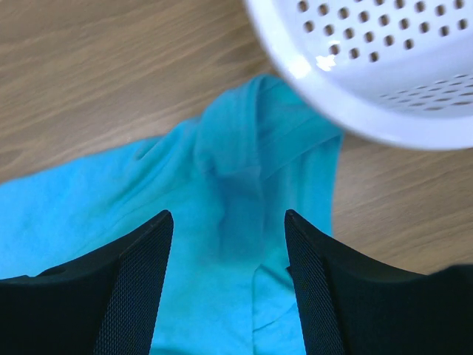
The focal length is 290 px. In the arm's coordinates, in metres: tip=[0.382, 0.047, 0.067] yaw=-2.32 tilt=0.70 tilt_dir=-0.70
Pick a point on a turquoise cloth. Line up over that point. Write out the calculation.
Turquoise cloth: pixel (253, 159)
Spot straight below the gripper: (231, 199)
Offset right in the image ≈ 0.014 m
Offset up in the image ≈ 0.026 m
Image right, in the arm's axes = (cos(yaw), sin(yaw)) = (cos(-2.32), sin(-2.32)) = (-0.681, -0.732)
Image up, in the arm's axes = (-sin(yaw), cos(yaw)) = (0.732, -0.681)
Move = offset right · image right + offset up · image up = 0.014 · (-0.681, -0.732) + 0.026 · (0.732, -0.681) = (0.009, -0.028) m
New position = tip + move = (0.382, 0.047) + (0.009, -0.028) = (0.391, 0.019) m
Distance to move = √(0.009² + (-0.028)²) = 0.029 m
Lined up already (within 0.02 m)? 0.029 ≥ 0.02, so no
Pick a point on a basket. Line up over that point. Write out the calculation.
Basket: pixel (383, 66)
Spot straight below the gripper: (231, 199)
Offset right in the image ≈ 0.094 m
Offset up in the image ≈ 0.082 m
Image right, in the arm's axes = (cos(yaw), sin(yaw)) = (cos(-2.32), sin(-2.32)) = (-0.681, -0.732)
Image up, in the arm's axes = (-sin(yaw), cos(yaw)) = (0.732, -0.681)
Move = offset right · image right + offset up · image up = 0.094 · (-0.681, -0.732) + 0.082 · (0.732, -0.681) = (-0.004, -0.125) m
New position = tip + move = (0.382, 0.047) + (-0.004, -0.125) = (0.378, -0.078) m
Distance to move = √((-0.004)² + (-0.125)²) = 0.125 m
Lined up already (within 0.02 m)? 0.125 ≥ 0.02, so no
